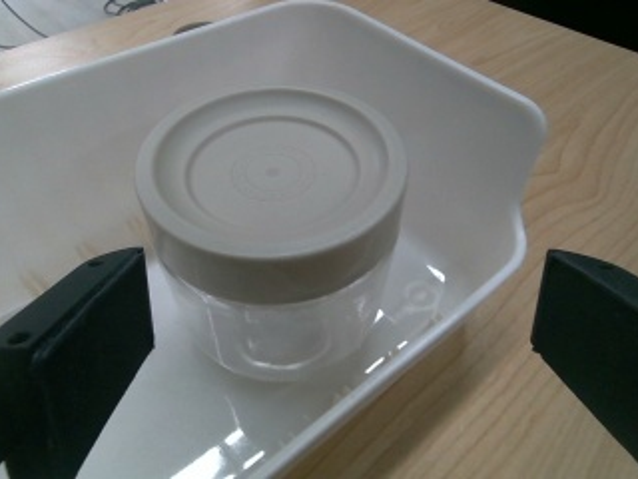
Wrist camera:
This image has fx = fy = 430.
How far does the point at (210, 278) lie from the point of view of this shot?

0.107 m

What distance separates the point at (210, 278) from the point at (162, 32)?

0.343 m

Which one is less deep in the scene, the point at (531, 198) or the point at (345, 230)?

the point at (345, 230)

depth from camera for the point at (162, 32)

0.371 m

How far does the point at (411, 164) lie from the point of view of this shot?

0.197 m

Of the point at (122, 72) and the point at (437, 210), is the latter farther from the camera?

yes

